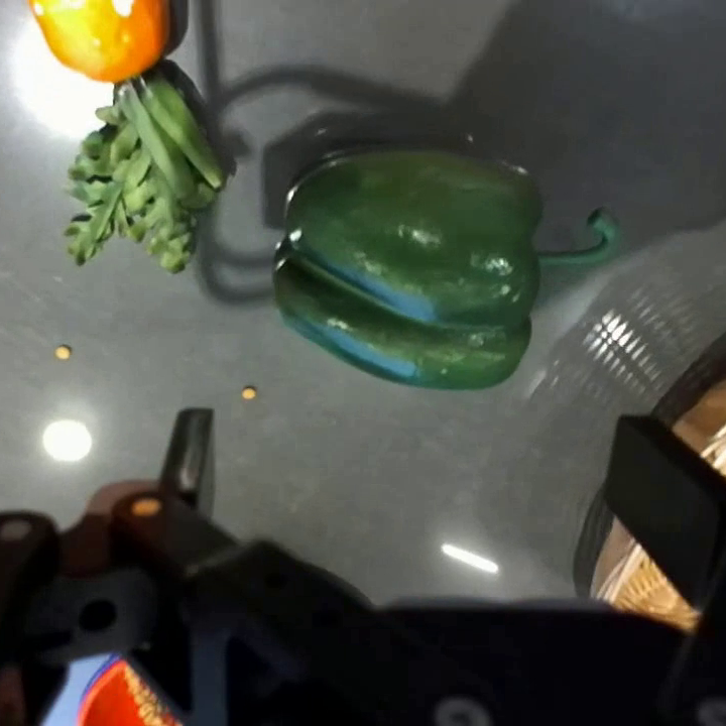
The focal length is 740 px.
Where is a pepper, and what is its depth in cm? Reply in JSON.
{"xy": [406, 260], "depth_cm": 21.1}
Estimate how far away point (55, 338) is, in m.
0.301
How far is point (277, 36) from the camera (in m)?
0.254
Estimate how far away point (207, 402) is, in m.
0.317
